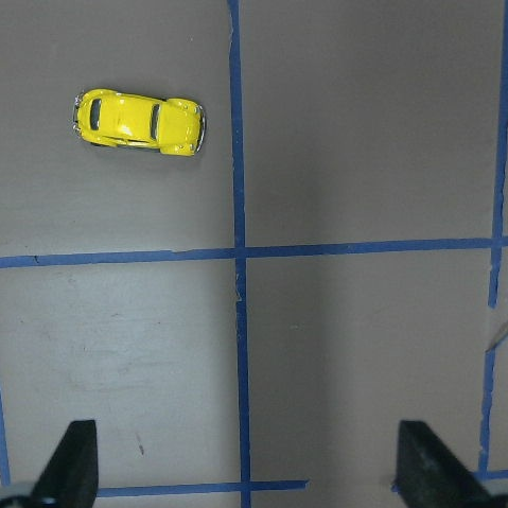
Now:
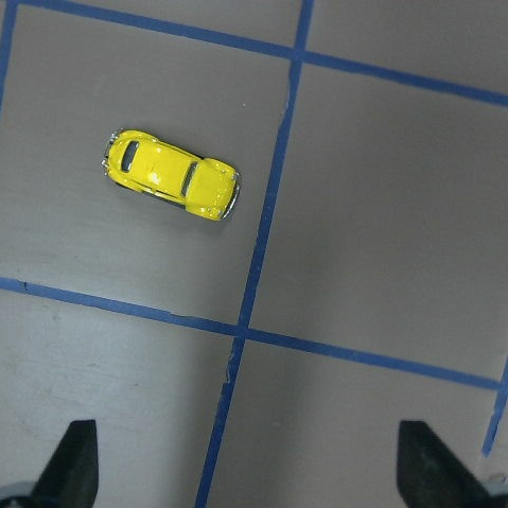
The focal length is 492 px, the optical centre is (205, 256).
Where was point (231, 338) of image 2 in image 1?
[233, 260]
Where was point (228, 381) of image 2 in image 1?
[240, 299]
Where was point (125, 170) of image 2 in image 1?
[95, 128]
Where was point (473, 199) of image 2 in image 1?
[429, 73]
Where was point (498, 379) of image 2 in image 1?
[489, 236]
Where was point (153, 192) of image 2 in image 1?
[126, 143]
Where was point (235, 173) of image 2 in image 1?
[198, 106]
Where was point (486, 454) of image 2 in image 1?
[492, 307]
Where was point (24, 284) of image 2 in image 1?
[35, 258]
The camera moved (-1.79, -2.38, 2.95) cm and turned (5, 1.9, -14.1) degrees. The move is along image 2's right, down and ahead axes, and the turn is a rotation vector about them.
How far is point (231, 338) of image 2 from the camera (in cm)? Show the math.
In image 1: (233, 260)
Lens distortion: small
Corrected for the turn = (233, 260) rotated by (-5, -1.9, 14.1) degrees = (210, 307)
Disparity in y = 307 - 338 = -31 px
Pixels from centre = 307 - 256 = 51 px
Depth = (focal length · move down - pixels from centre · move ahead) / disparity = (492 · (-2.38) - 51 · 2.95) / (-31) = (-1170.96 - 150.45) / (-31) = -1321.41 / (-31) = 42.6 cm
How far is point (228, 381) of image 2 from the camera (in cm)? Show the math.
In image 1: (240, 299)
Lens distortion: small
Corrected for the turn = (240, 299) rotated by (-5, -1.9, 14.1) degrees = (207, 348)
Disparity in y = 348 - 381 = -33 px
Pixels from centre = 348 - 256 = 92 px
Depth = (focal length · move down - pixels from centre · move ahead) / disparity = (492 · (-2.38) - 92 · 2.95) / (-33) = (-1170.96 - 271.4) / (-33) = -1442.36 / (-33) = 43.7 cm
